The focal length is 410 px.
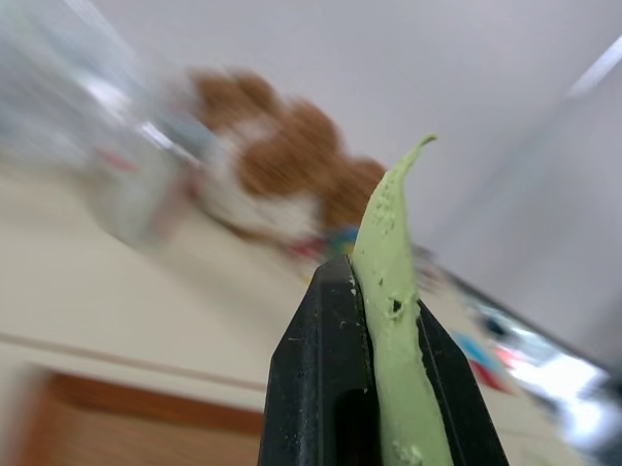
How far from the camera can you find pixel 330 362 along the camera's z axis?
62mm

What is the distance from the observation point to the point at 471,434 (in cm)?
5.6

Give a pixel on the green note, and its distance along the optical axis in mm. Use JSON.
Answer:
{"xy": [396, 298], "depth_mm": 66}

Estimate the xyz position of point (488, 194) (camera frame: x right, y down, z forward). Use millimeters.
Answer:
(380, -83, 867)

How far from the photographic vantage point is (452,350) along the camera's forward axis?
65 millimetres

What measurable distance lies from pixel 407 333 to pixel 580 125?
0.985 m

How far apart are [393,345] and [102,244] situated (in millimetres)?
339

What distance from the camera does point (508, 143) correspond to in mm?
831

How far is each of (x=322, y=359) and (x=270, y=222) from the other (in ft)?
1.211

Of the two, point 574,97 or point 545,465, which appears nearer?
point 545,465

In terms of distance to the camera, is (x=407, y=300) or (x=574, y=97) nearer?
(x=407, y=300)

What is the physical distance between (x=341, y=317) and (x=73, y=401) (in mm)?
219

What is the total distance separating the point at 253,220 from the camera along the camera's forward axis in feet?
1.391

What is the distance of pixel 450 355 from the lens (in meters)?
0.064

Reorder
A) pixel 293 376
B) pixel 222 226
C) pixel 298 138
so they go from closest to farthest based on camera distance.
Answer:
1. pixel 293 376
2. pixel 298 138
3. pixel 222 226

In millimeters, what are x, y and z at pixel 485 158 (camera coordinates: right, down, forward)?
(359, -154, 833)

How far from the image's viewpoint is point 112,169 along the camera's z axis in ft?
1.184

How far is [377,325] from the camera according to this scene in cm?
6.7
